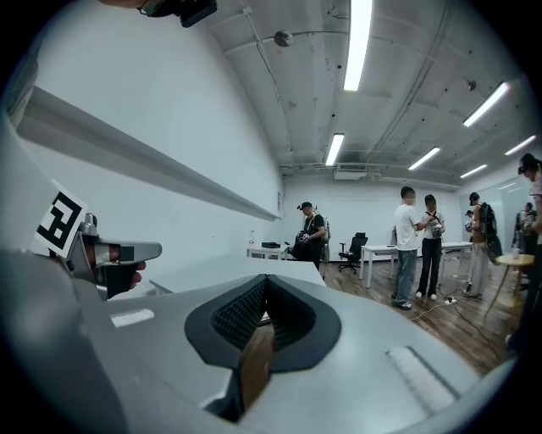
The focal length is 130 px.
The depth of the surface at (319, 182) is 4.03m.
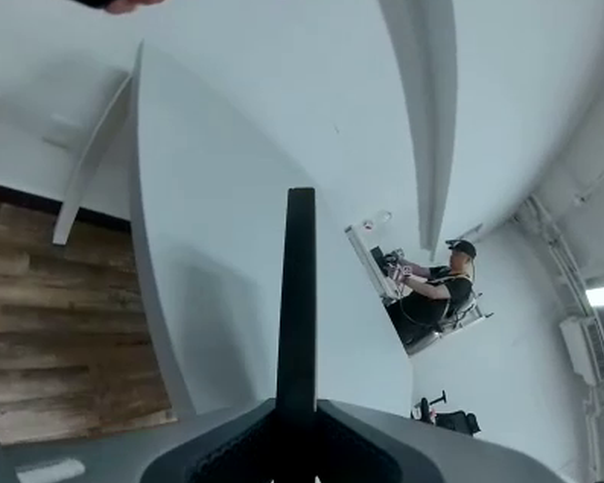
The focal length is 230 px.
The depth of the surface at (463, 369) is 2.57m.
